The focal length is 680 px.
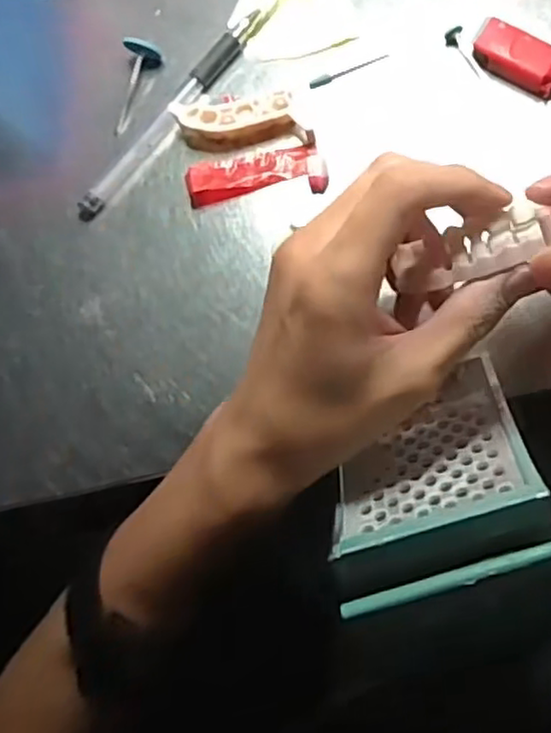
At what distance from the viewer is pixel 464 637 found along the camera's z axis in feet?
1.297

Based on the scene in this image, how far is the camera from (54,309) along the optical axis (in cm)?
34.3

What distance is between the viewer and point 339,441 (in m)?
0.244

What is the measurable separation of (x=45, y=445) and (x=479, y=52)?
0.876ft

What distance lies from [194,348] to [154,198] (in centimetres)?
7.7

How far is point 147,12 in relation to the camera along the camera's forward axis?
1.184 ft

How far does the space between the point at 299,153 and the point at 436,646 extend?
272mm

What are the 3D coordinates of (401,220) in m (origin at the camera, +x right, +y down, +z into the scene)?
(0.041, -0.047, 0.212)

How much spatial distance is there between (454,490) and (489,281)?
76 mm

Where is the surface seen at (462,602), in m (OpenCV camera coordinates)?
(0.107, 0.126, 0.397)

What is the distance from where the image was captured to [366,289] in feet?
0.718

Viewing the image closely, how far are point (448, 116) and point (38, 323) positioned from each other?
0.703 ft

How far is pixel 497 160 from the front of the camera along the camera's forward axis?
1.006 feet

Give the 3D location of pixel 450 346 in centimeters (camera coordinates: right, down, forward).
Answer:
(6.1, -0.7, 23.2)

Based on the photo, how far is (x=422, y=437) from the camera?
0.280 m

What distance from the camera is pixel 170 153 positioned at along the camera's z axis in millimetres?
340

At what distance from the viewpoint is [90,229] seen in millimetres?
345
